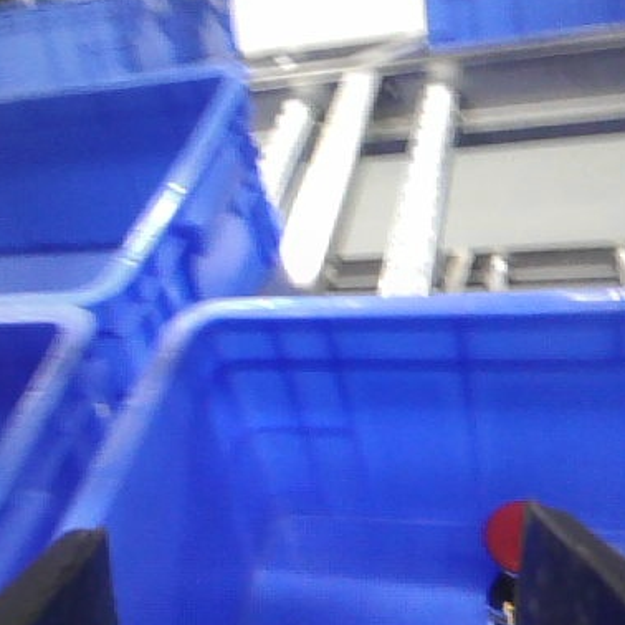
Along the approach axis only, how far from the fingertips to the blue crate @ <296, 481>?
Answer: Looks like 322 mm.
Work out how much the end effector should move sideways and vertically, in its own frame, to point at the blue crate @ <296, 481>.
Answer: Shift 3 mm left and 165 mm down.
